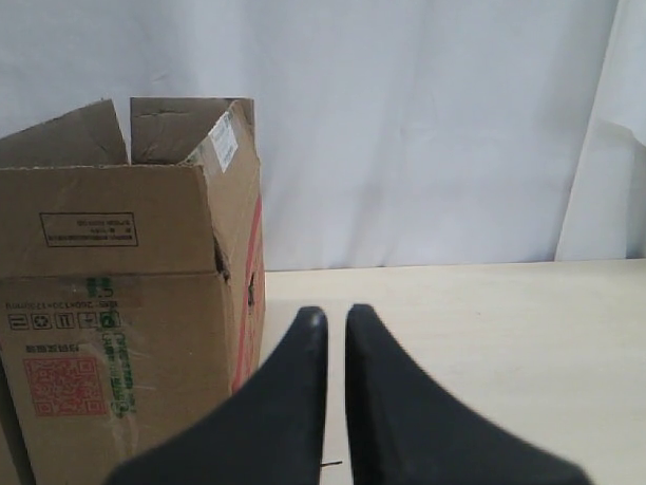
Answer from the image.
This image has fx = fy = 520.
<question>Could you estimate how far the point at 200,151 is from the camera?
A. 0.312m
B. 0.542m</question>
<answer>A</answer>
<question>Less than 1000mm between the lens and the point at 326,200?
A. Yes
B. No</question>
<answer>A</answer>
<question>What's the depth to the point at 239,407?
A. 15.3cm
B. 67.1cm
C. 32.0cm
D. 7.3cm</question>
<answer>D</answer>
